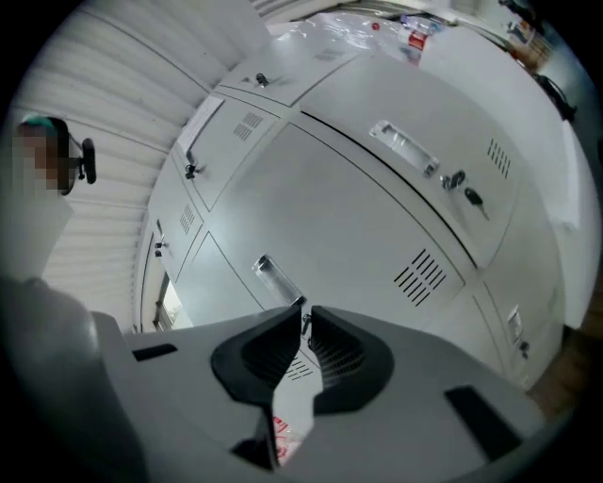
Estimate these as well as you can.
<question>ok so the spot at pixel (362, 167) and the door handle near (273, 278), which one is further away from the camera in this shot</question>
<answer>door handle near (273, 278)</answer>
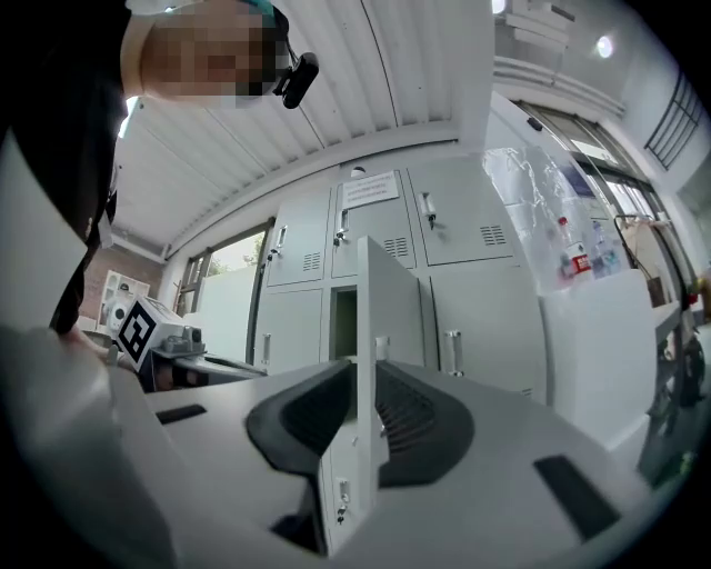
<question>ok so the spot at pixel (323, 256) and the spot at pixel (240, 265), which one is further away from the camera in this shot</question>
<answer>spot at pixel (240, 265)</answer>
